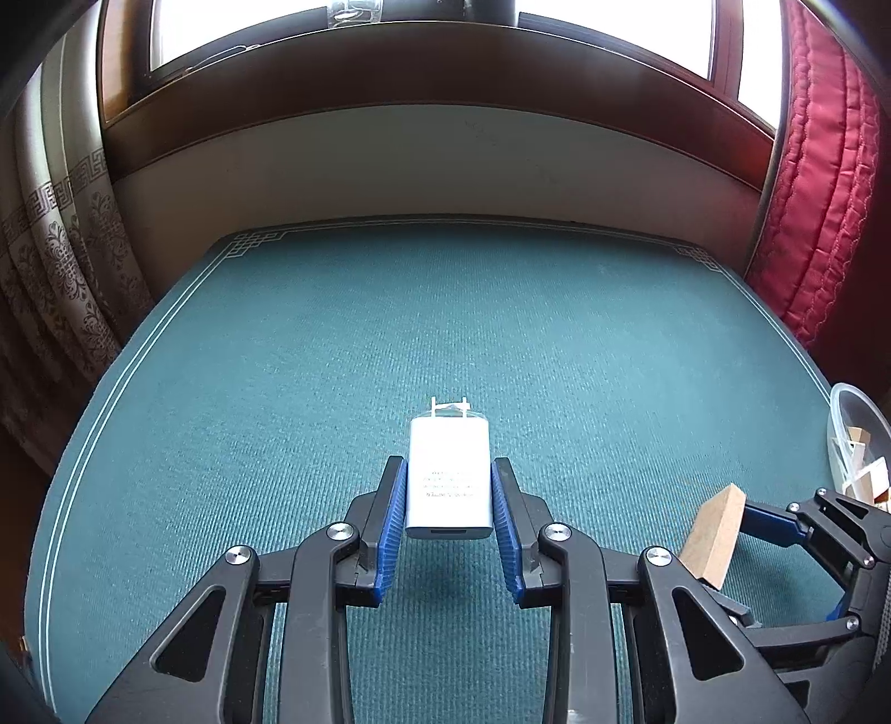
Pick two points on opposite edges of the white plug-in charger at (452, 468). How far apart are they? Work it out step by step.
True size ≈ 2.8 cm
Endpoints: (407, 468), (490, 468)
Size in the image = 490 − 407 = 83 px
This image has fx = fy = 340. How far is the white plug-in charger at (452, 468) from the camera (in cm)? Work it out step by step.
Distance = focal length × true size ÷ size in the image = 340 × 2.8 ÷ 83 = 11.5 cm
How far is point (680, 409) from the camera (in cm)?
19.3
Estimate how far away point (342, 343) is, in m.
0.23
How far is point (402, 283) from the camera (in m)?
0.29
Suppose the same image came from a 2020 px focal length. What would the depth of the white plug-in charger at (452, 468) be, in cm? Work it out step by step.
Distance = focal length × true size ÷ size in the image = 2020 × 2.8 ÷ 83 = 68.1 cm
